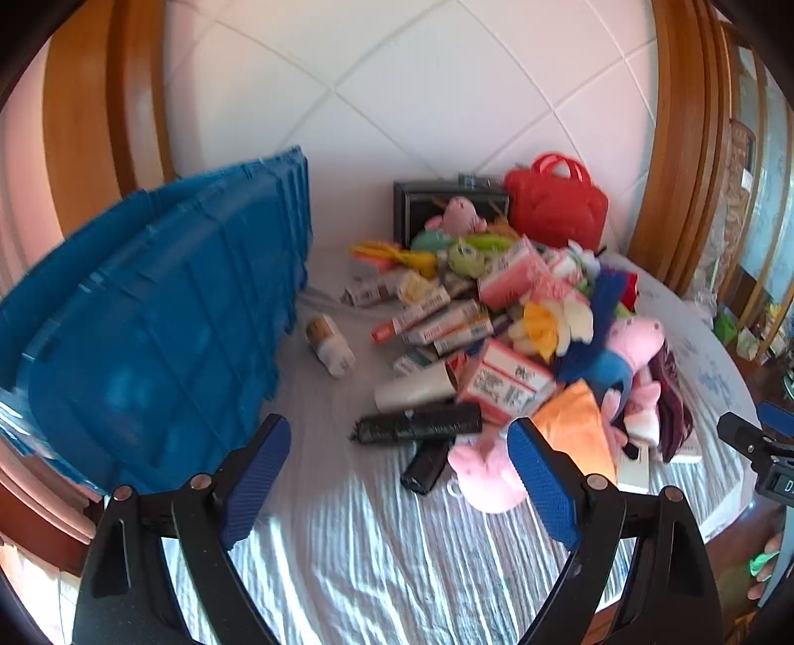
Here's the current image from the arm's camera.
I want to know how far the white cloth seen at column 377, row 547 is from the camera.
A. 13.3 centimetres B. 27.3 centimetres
B

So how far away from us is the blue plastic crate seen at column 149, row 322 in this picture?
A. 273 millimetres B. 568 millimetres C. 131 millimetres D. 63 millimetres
C

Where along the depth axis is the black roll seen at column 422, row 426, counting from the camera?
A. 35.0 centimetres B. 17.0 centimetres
A

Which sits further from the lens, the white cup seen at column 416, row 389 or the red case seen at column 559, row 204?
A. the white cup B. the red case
B

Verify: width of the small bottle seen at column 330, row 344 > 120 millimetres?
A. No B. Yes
A

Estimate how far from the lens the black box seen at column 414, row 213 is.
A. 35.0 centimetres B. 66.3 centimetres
B

